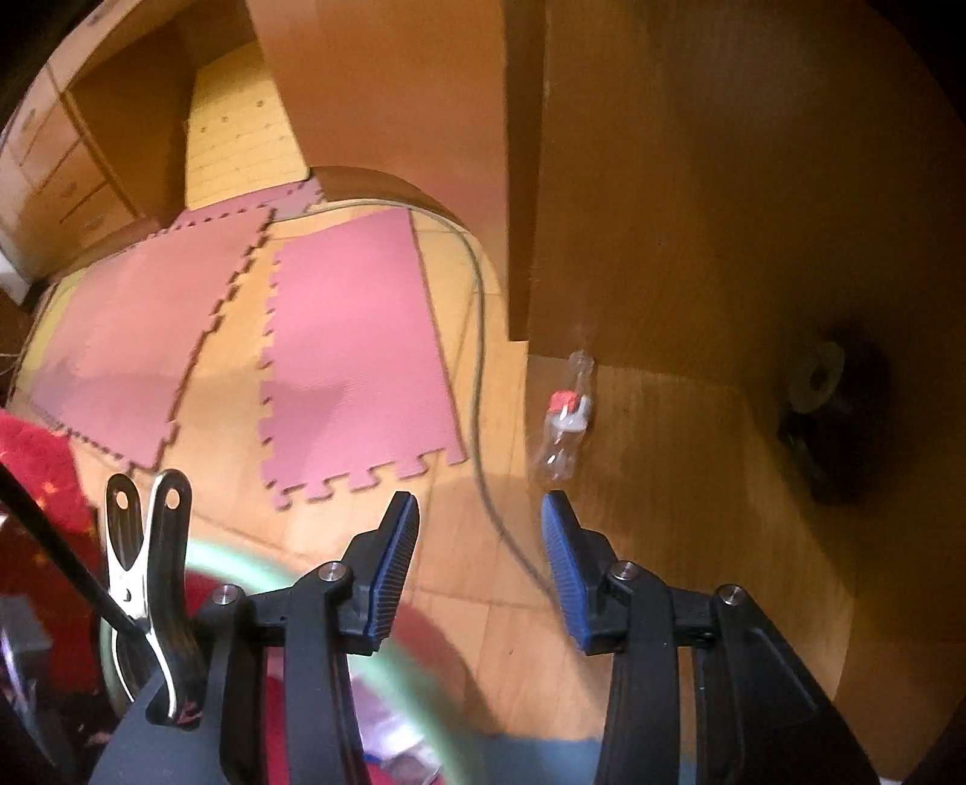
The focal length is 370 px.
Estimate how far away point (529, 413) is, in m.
0.288
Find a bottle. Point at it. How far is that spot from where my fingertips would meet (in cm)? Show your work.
Where the fingertips would meet: pixel (486, 508), depth ~ 12.9 cm
Bottle: pixel (568, 412), depth ~ 26.1 cm
Ahead = object depth - fingertip depth = 26.1 - 12.9 = 13.2 cm
Right of the fingertips ~ 5.9 cm
Down from the fingertips ~ -3.2 cm
Straight-line distance = sqrt(ahead**2 + right**2 + down**2) = sqrt(13.2**2 + 5.9**2 + (-3.2)**2) = 14.8 cm
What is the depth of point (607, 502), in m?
0.260
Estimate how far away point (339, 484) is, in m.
0.399
